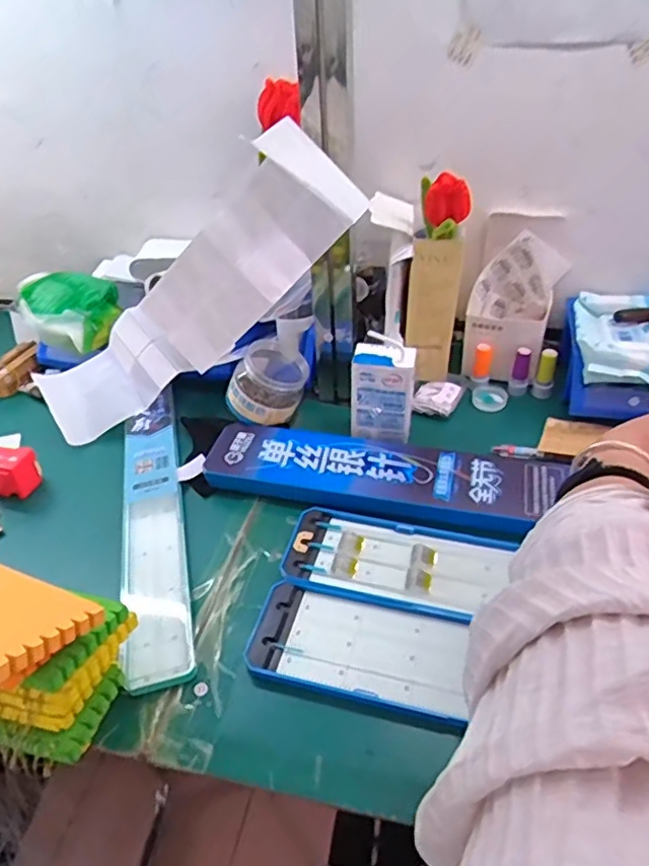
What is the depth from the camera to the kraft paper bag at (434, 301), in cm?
73.8
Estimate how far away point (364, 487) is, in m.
0.61
